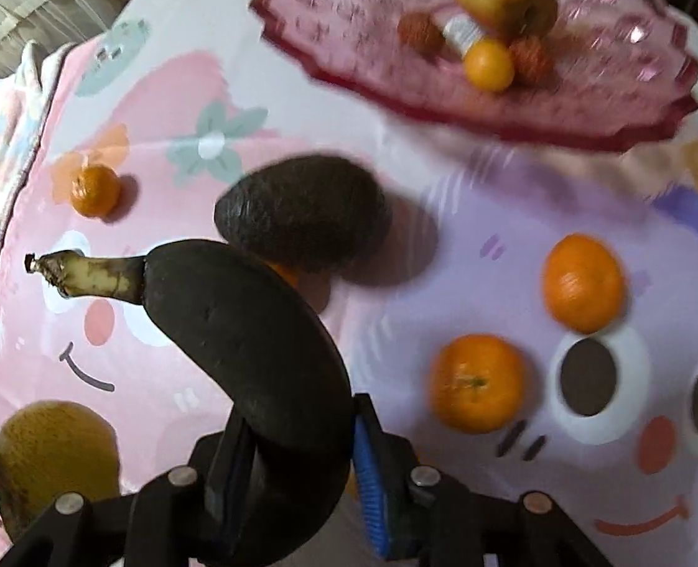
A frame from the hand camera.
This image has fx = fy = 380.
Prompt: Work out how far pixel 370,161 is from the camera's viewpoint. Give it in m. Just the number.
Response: 0.211

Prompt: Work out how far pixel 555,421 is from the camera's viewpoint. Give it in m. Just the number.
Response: 0.164

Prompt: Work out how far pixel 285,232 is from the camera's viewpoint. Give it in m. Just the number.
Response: 0.151

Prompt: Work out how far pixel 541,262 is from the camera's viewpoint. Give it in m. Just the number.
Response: 0.182

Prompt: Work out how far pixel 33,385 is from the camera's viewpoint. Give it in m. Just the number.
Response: 0.228

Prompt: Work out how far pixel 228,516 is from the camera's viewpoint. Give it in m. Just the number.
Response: 0.066

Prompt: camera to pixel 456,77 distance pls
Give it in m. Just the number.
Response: 0.212

